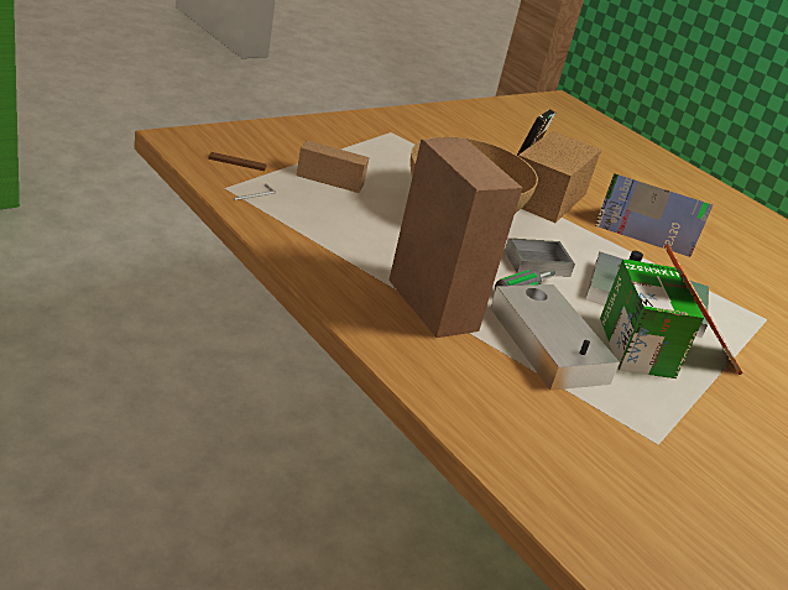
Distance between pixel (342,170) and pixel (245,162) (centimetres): 13 centimetres
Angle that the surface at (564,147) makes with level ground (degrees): 0°
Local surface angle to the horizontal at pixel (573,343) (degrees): 1°
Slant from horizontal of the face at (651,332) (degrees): 90°
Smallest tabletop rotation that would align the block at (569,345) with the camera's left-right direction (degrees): 69°
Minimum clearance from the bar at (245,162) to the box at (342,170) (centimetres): 4 centimetres
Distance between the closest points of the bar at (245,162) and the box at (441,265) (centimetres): 27 centimetres
